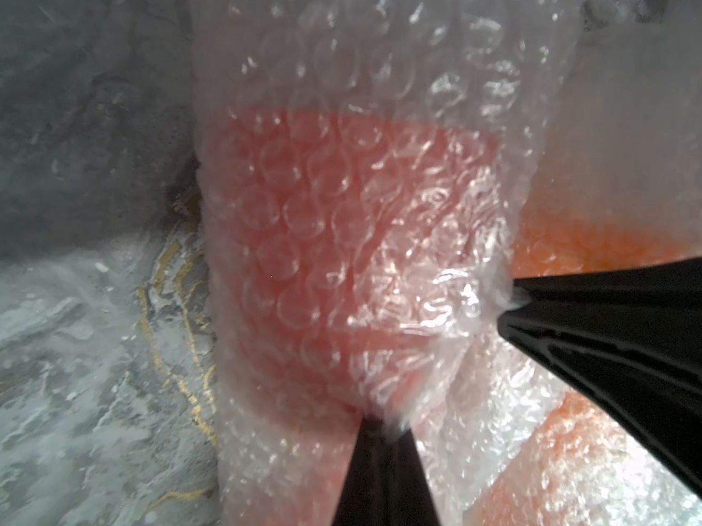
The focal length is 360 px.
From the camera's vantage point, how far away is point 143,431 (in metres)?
0.154

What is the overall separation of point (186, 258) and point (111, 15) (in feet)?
0.250

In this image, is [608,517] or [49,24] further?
[608,517]

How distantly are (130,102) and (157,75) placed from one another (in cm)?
1.2

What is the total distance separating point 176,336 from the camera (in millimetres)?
149

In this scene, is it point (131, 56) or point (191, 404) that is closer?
point (131, 56)

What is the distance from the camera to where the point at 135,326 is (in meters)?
0.143

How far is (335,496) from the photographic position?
4.35 inches

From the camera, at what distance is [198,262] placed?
0.472 feet

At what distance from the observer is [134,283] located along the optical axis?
13.9 centimetres

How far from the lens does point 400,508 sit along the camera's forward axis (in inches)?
2.64

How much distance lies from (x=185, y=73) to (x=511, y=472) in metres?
0.197

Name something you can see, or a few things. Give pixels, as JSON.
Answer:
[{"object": "red opaque plastic goblet", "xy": [328, 221]}]

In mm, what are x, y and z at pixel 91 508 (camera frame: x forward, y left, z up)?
(155, 97, -87)

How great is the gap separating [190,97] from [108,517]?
154mm

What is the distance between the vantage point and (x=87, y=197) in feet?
0.418

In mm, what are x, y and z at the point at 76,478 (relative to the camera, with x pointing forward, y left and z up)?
(150, 100, -74)

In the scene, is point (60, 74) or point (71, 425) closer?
point (60, 74)
